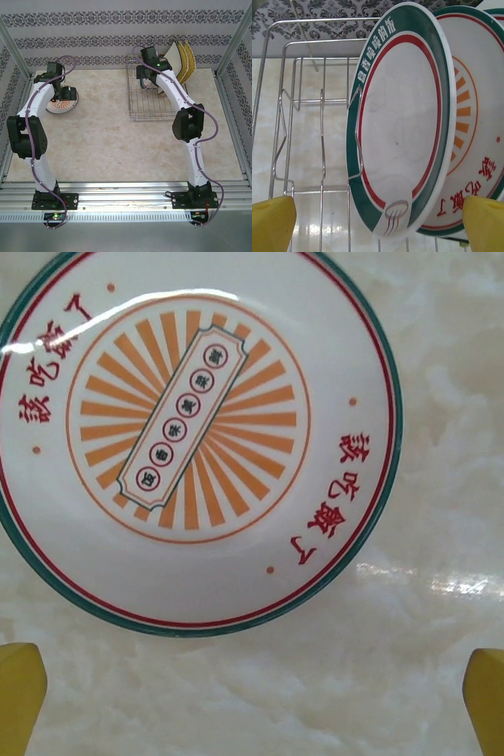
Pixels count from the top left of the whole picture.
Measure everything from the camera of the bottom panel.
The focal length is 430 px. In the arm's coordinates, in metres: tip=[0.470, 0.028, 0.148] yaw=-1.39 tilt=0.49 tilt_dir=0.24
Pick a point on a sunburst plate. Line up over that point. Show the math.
Sunburst plate: pixel (188, 434)
Where the gripper would land: (260, 590)
Offset right in the picture ≈ -0.038 m
Offset up in the picture ≈ 0.078 m
Picture right, in the arm's axes = (cos(yaw), sin(yaw)) = (cos(-1.39), sin(-1.39)) = (0.180, -0.984)
Picture up, in the arm's axes = (-sin(yaw), cos(yaw)) = (0.984, 0.180)
Move = offset right × picture right + offset up × picture up = -0.038 × (0.180, -0.984) + 0.078 × (0.984, 0.180) = (0.070, 0.051) m
Target = tip + move = (0.470, 0.028) + (0.070, 0.051) = (0.540, 0.079) m
Length of the move = √(0.070² + 0.051²) = 0.087 m
Lined up already (within 0.02 m)? 0.087 ≥ 0.02, so no
